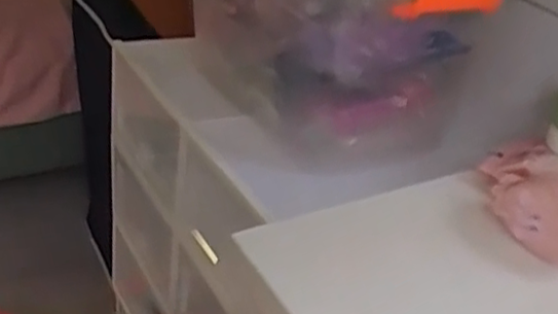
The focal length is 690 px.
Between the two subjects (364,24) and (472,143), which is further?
(472,143)

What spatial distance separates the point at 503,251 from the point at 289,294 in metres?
0.149

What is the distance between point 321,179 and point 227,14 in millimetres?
199

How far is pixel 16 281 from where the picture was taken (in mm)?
1783

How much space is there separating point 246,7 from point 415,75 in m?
0.174

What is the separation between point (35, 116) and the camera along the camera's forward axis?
5.483 feet

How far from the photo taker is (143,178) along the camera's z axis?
79.3 cm

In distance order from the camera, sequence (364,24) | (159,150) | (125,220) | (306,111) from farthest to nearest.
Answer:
(125,220) → (159,150) → (306,111) → (364,24)

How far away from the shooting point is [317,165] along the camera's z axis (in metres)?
0.620

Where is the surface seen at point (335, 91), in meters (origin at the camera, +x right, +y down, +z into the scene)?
(0.050, -0.059, 0.615)

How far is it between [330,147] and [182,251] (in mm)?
223

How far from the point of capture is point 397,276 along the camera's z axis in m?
0.447

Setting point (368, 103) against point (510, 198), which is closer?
point (510, 198)

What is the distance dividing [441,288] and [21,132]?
1436mm

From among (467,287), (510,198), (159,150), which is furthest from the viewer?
(159,150)

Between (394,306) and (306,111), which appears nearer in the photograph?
(394,306)

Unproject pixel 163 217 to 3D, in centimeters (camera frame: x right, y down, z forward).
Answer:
(-12.6, 6.7, 76.0)

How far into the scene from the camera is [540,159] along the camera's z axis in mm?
532

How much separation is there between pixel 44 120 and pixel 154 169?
3.356 ft

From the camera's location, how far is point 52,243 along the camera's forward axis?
5.813 feet

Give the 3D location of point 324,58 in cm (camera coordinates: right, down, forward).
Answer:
(3.9, -8.5, 59.4)

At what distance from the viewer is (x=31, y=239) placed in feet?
5.780

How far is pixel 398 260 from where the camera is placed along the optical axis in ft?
1.481
